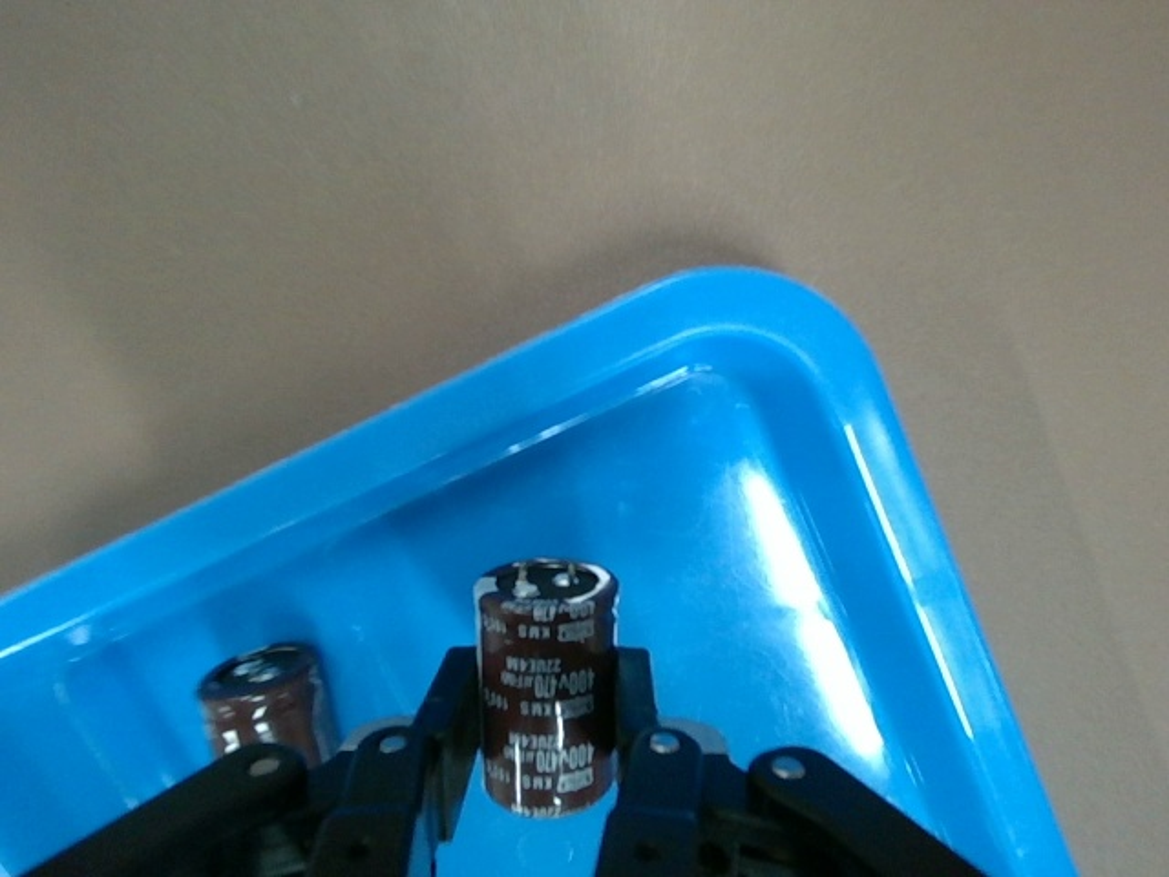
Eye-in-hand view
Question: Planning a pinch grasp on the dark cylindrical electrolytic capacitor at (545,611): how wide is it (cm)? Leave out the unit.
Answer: 2.7

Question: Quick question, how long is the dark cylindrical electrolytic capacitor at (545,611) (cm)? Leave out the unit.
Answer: 5.1

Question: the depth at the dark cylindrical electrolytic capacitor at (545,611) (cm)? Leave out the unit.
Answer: 13.4

